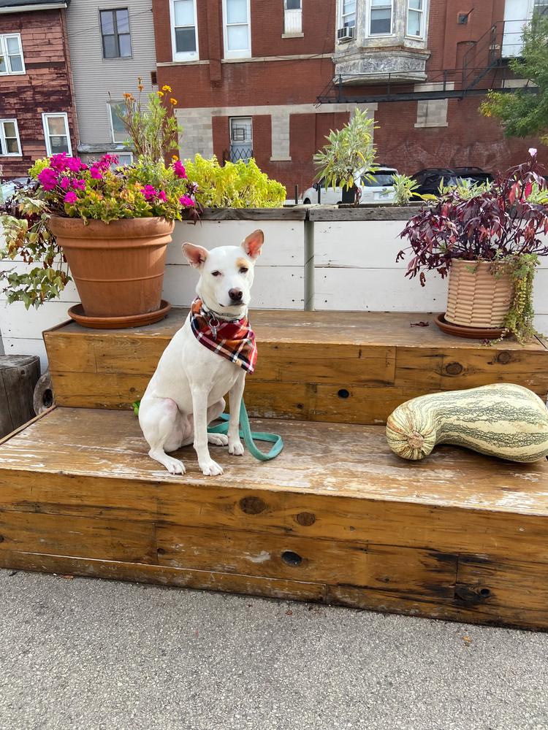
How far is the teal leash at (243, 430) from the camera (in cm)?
210.1
